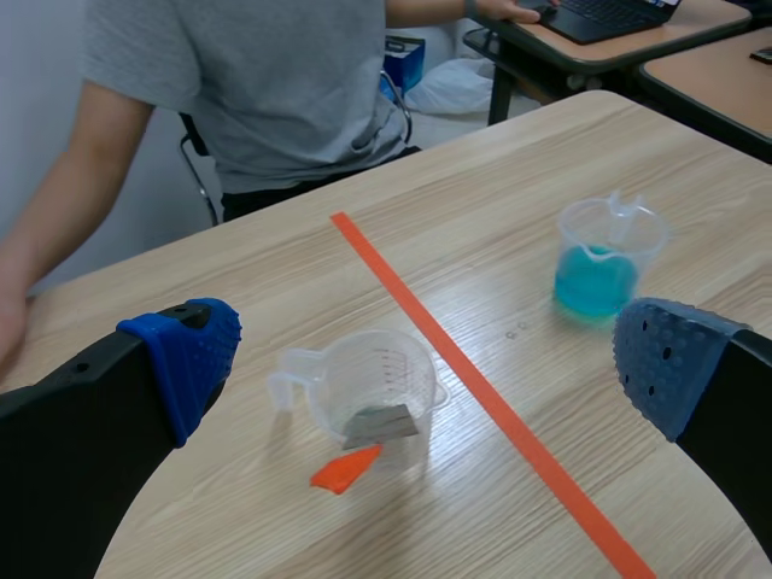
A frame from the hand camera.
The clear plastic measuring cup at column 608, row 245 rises 9 cm from the tabletop.
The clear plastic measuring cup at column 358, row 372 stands 9 cm high.
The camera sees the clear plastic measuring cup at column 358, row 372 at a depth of 39 cm.
